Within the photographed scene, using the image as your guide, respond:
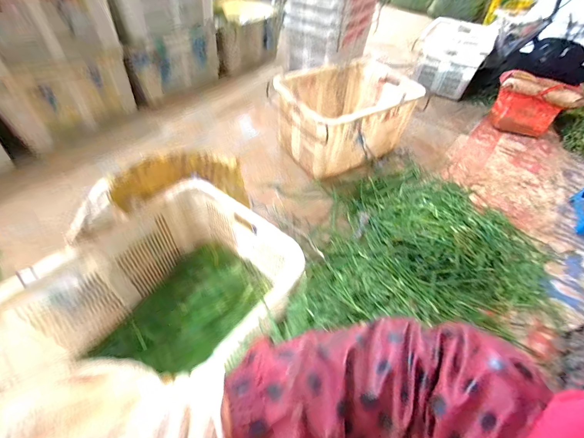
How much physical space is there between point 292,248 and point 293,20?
1600mm

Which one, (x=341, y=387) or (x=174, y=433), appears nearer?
(x=174, y=433)

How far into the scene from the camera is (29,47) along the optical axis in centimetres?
111.0

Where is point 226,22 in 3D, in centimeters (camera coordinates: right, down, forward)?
(-39.8, -118.6, 173.8)

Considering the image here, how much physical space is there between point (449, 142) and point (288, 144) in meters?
0.888

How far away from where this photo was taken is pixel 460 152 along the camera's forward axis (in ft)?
5.048

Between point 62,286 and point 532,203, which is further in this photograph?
point 532,203

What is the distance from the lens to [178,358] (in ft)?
2.594

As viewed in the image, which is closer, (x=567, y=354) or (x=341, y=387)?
(x=341, y=387)

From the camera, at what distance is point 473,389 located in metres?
0.182

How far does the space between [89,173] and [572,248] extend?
222.8 centimetres

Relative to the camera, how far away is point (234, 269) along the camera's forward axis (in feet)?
2.955

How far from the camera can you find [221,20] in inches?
67.69

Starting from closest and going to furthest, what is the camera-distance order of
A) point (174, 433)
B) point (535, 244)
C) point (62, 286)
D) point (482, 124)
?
point (174, 433)
point (62, 286)
point (535, 244)
point (482, 124)

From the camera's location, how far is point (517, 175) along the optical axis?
4.756 feet

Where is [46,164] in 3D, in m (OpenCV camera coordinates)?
(-1.177, -0.261, 1.380)

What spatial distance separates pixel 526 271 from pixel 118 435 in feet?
4.393

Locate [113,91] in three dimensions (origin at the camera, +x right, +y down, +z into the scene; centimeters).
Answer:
(-89.5, -64.0, 144.5)

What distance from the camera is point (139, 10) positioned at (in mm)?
1362

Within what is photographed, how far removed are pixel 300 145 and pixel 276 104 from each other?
218 millimetres

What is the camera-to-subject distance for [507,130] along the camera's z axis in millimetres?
1633

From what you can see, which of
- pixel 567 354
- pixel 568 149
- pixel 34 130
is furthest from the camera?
pixel 568 149

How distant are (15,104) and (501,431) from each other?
1722 mm
